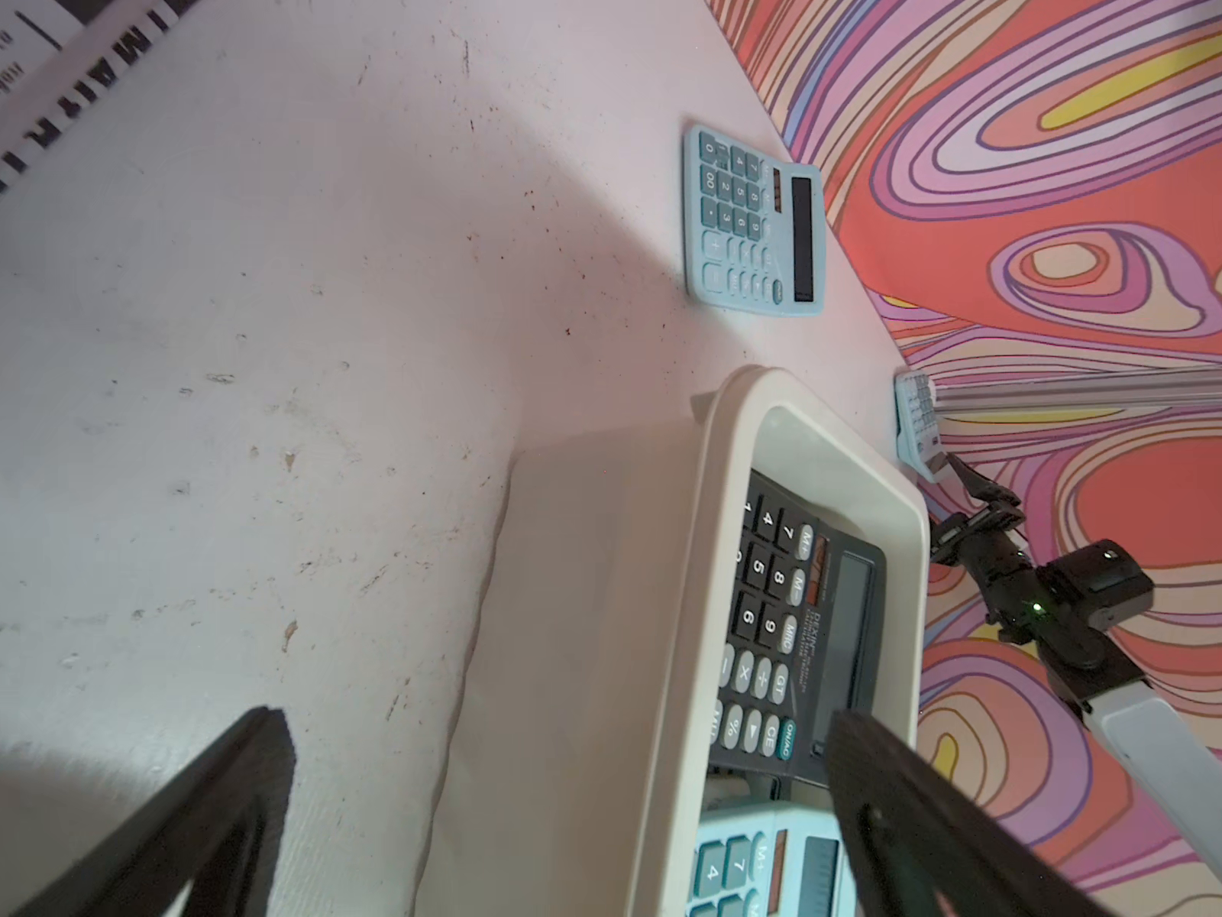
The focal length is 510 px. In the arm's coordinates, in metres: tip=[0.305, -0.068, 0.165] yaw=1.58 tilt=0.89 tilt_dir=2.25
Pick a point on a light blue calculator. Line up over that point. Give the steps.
Light blue calculator: pixel (752, 199)
Going straight down, the gripper lands at: (321, 598)
Offset right in the image ≈ 0.297 m
Offset up in the image ≈ 0.242 m
Image right, in the arm's axes = (cos(yaw), sin(yaw)) = (cos(1.58), sin(1.58)) = (-0.009, 1.000)
Image up, in the arm's axes = (-sin(yaw), cos(yaw)) = (-1.000, -0.009)
Move = offset right × image right + offset up × image up = 0.297 × (-0.009, 1.000) + 0.242 × (-1.000, -0.009) = (-0.245, 0.295) m
Target = tip + move = (0.305, -0.068) + (-0.245, 0.295) = (0.060, 0.227) m
Distance to move = √((-0.245)² + 0.295²) = 0.383 m
Lined up already (within 0.02 m)? 0.383 ≥ 0.02, so no
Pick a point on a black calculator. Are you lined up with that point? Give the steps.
Black calculator: pixel (798, 666)
Going straight down, the gripper lands at: (321, 598)
Offset right in the image ≈ 0.185 m
Offset up in the image ≈ -0.044 m
Image right, in the arm's axes = (cos(yaw), sin(yaw)) = (cos(1.58), sin(1.58)) = (-0.009, 1.000)
Image up, in the arm's axes = (-sin(yaw), cos(yaw)) = (-1.000, -0.009)
Move = offset right × image right + offset up × image up = 0.185 × (-0.009, 1.000) + (-0.044) × (-1.000, -0.009) = (0.042, 0.185) m
Target = tip + move = (0.305, -0.068) + (0.042, 0.185) = (0.347, 0.117) m
Distance to move = √(0.042² + 0.185²) = 0.190 m
Lined up (within 0.02 m)? 0.190 ≥ 0.02, so no
